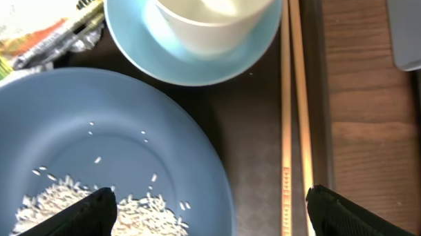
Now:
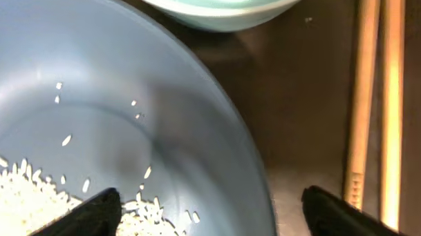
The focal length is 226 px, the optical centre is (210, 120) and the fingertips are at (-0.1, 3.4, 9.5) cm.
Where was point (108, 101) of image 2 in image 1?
[125, 132]
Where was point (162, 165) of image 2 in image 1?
[163, 172]
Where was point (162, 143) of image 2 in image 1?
[163, 158]
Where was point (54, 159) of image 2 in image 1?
[89, 173]
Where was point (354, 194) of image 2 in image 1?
[286, 181]
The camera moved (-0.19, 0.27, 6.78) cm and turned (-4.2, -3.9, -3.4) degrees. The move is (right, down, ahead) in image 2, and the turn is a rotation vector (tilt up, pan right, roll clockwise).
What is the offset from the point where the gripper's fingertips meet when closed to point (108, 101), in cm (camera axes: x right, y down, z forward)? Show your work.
Same point in image 1: (125, 132)
Lens distortion: small
With the camera's turn undone = (125, 132) rotated by (4.2, 3.9, 3.4) degrees = (142, 111)
Shift in x = 142 - 108 = 34 px
Pixels from centre = 142 - 210 = -68 px
Depth = (focal length × move right - pixels from centre × move ahead) / shift = (226 × (-0.19) - (-68) × 6.78) / 34 = (-42.94 - (-461.04)) / 34 = 418.1 / 34 = 12.3 cm
Right of the camera = (x - centre x) × depth / focal length = (108 - 210) × 12.3 / 226 = -5.6 cm
Down from the camera = (y - centre y) × depth / focal length = (101 - 120) × 12.3 / 226 = -1.0 cm
From the fingertips = (right, down, depth) - fingertips = (-5.6, -1.0, 12.3) - (-0.1, 3.4, 9.5) = (-5.5, -4.4, 2.8) cm
If I closed now, would that point be between the fingertips? no
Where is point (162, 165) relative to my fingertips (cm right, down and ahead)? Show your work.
Same point in image 1: (163, 172)
Lens distortion: small
With the camera's turn undone = (163, 172) rotated by (4.2, 3.9, 3.4) degrees = (177, 152)
Shift in x = 177 - 162 = 15 px
Pixels from centre = 177 - 210 = -33 px
Depth = (focal length × move right - pixels from centre × move ahead) / shift = (226 × (-0.19) - (-33) × 6.78) / 15 = (-42.94 - (-223.74)) / 15 = 180.8 / 15 = 12.1 cm
Right of the camera = (x - centre x) × depth / focal length = (162 - 210) × 12.1 / 226 = -2.6 cm
Down from the camera = (y - centre y) × depth / focal length = (165 - 120) × 12.1 / 226 = 2.4 cm
From the fingertips = (right, down, depth) - fingertips = (-2.6, 2.4, 12.1) - (-0.1, 3.4, 9.5) = (-2.5, -1.0, 2.6) cm
If I closed now, would that point be between the fingertips? no
